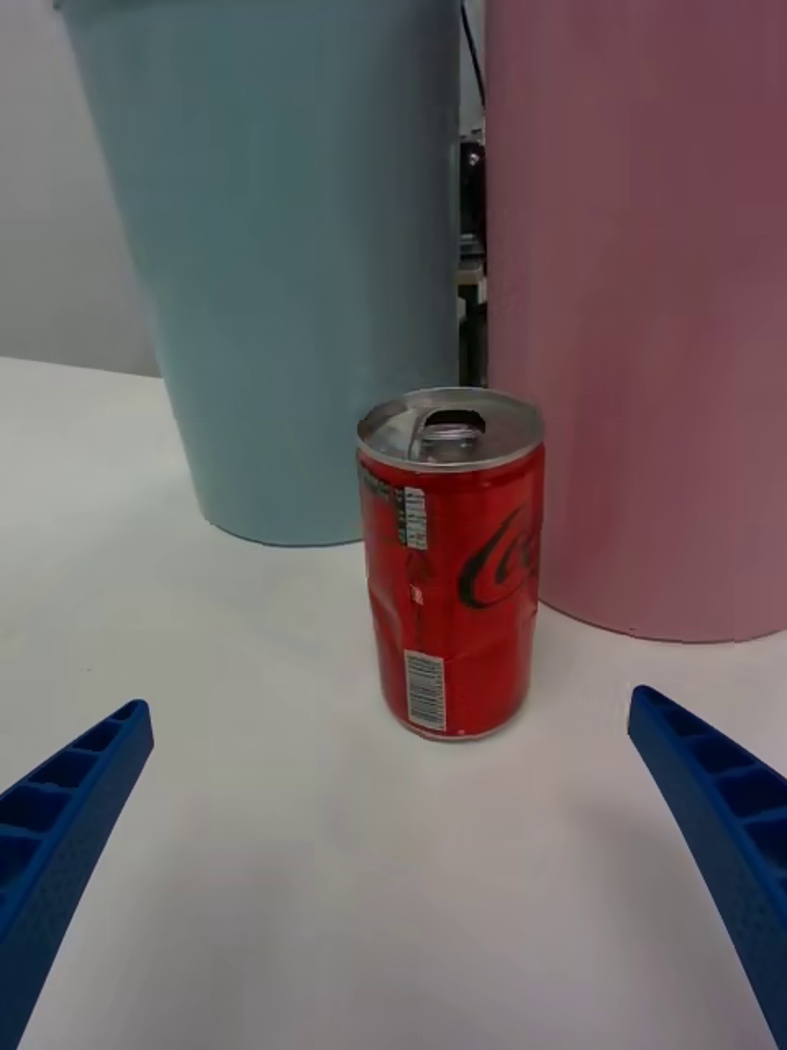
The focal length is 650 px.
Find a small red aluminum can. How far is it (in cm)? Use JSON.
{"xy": [451, 561], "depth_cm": 17.0}
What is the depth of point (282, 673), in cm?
24.4
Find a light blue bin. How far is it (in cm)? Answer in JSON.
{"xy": [279, 248], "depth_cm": 23.9}
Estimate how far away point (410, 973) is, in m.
0.154
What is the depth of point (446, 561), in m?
0.170
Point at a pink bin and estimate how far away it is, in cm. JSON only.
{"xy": [648, 297], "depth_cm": 18.2}
